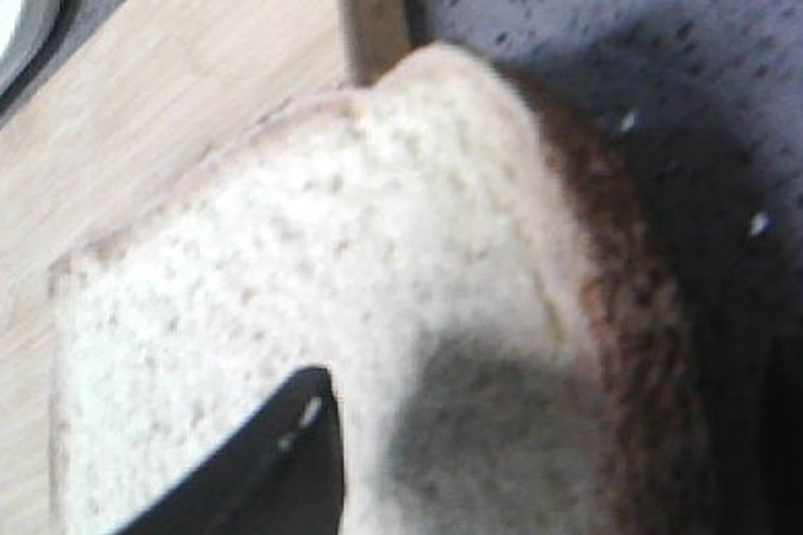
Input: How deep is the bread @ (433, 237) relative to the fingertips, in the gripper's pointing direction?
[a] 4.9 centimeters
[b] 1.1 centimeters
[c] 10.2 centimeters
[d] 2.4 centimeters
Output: [d]
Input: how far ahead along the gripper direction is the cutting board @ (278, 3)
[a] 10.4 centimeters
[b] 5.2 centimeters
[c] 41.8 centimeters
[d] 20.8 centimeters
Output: [a]
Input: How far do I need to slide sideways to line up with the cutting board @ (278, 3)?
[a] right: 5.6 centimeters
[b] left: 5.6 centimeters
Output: [b]
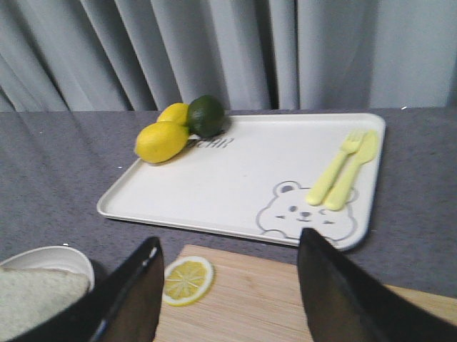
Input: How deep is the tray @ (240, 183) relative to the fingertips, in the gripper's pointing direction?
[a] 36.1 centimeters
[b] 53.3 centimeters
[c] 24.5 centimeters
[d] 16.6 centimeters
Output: [a]
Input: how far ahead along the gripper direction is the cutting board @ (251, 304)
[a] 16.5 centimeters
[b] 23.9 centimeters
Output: [a]
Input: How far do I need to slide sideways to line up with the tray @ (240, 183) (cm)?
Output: Right: 1.4 centimeters.
